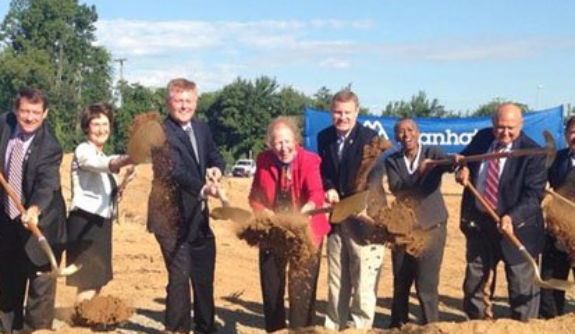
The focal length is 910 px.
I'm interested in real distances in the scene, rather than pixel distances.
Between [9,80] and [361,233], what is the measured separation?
63.0 m

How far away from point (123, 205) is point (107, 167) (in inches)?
500

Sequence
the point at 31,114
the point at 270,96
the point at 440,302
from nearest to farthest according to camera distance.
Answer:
1. the point at 31,114
2. the point at 440,302
3. the point at 270,96

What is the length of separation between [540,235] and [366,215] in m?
1.19

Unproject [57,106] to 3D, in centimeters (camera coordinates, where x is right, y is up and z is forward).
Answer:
(-1435, 379, 5663)

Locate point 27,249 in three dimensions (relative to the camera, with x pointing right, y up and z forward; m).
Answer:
(-1.63, -0.52, 5.65)

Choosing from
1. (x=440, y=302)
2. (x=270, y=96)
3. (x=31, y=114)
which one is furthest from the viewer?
(x=270, y=96)

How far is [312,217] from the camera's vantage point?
576 centimetres

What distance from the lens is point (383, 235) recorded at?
6.23 metres

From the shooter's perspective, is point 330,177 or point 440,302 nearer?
point 330,177

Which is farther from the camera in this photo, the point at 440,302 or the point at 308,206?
the point at 440,302

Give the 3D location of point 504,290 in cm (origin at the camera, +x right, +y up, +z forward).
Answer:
(229, -130, 972)

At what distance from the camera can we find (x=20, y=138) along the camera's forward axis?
5.71 m

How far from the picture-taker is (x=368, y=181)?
6.16 m

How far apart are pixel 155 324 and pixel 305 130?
9208 millimetres

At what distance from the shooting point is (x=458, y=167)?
624cm

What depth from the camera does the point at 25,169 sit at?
18.5ft

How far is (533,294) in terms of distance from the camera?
6.19 meters

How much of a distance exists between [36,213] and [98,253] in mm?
584

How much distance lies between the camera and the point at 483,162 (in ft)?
20.3

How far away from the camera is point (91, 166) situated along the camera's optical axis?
571cm

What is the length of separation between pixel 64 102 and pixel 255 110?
2036 cm

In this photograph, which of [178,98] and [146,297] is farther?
[146,297]
